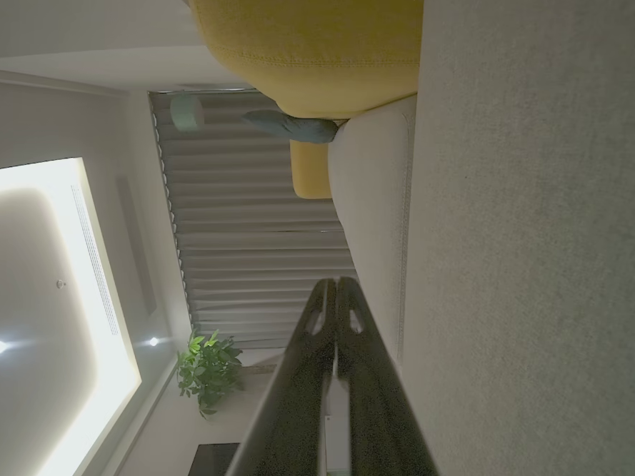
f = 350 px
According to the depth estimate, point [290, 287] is 430 centimeters from the camera.
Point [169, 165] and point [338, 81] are 378 centimeters apart.
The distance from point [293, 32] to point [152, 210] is 395 centimeters.
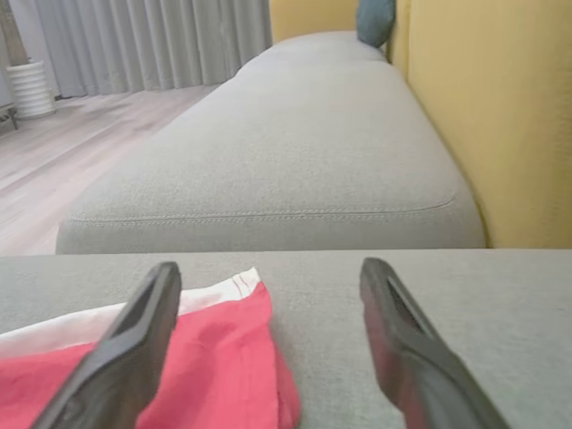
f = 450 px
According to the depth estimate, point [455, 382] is 7 centimeters from the camera.
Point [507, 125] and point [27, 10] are 417 centimeters apart.
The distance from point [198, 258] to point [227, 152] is 31 centimeters.
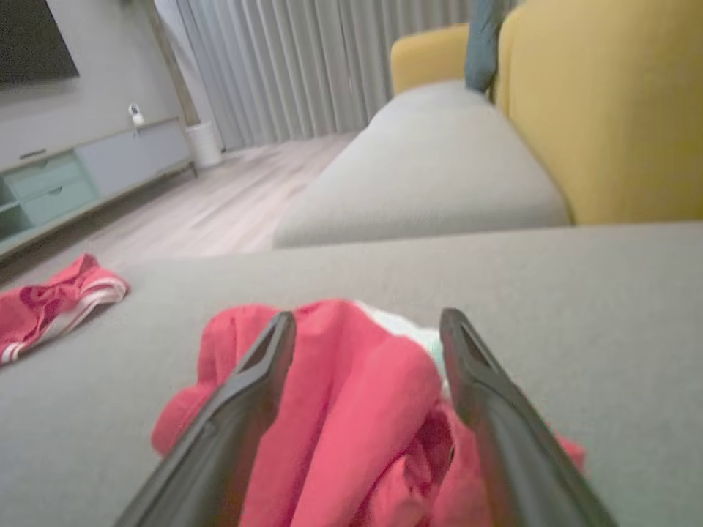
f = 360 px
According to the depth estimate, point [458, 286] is 34 centimeters from the camera.
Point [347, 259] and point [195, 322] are 19 centimeters apart.
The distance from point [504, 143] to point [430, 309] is 73 centimeters.
